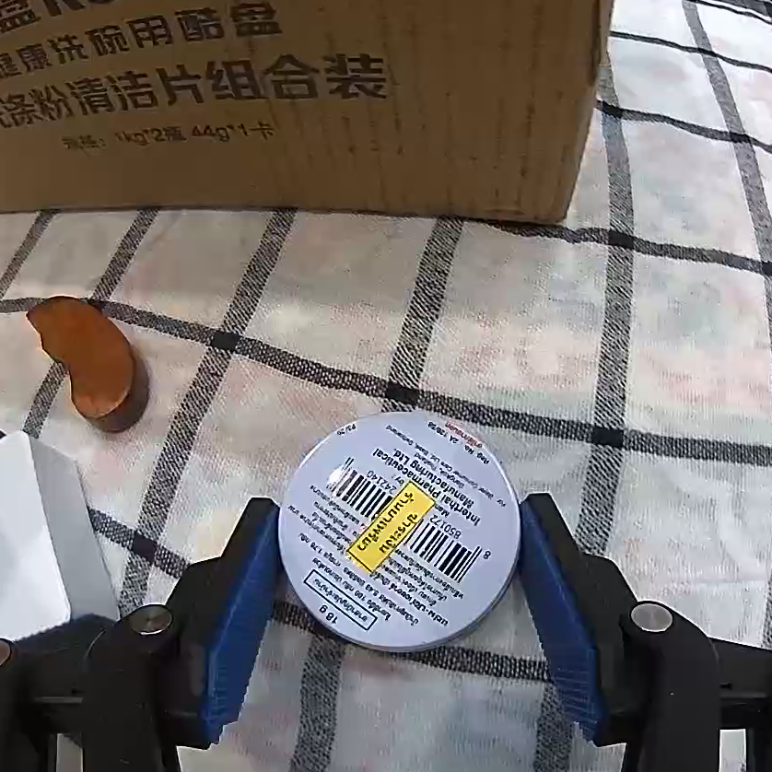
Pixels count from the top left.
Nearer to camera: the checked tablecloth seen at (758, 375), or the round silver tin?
The round silver tin

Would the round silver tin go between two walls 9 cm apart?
Yes

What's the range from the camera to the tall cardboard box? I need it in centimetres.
10.0 cm

